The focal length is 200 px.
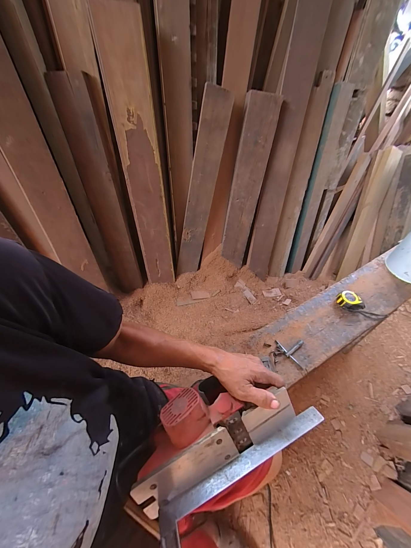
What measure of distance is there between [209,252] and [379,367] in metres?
1.13

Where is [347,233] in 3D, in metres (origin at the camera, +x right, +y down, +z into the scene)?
(0.939, -0.266, 1.339)

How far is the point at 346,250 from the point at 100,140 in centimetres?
149.0

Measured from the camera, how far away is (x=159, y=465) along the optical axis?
313 mm

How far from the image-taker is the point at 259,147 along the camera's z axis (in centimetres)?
81.6

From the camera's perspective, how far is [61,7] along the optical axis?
45.9 centimetres

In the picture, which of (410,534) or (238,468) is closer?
(238,468)

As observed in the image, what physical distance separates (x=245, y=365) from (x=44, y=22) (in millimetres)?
903

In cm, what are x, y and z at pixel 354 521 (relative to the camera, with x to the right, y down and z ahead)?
(56.6, 93.6, 76.7)

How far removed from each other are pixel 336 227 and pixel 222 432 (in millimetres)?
1387

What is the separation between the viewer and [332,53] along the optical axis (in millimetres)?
795

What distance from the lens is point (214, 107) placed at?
0.70 metres

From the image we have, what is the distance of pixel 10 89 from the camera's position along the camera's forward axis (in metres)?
0.47

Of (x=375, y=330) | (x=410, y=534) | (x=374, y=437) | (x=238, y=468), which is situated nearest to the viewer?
(x=238, y=468)

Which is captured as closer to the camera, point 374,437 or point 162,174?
point 162,174

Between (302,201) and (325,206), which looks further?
(325,206)

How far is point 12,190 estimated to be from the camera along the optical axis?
0.61 m

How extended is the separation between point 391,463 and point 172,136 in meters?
1.60

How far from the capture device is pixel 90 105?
578 mm

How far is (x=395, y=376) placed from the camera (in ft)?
3.52

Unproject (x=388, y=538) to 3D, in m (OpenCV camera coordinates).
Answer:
(0.650, 0.937, 0.718)

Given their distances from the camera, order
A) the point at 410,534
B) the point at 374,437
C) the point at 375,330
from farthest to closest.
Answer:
the point at 375,330, the point at 374,437, the point at 410,534

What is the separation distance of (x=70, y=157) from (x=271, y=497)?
1515 millimetres
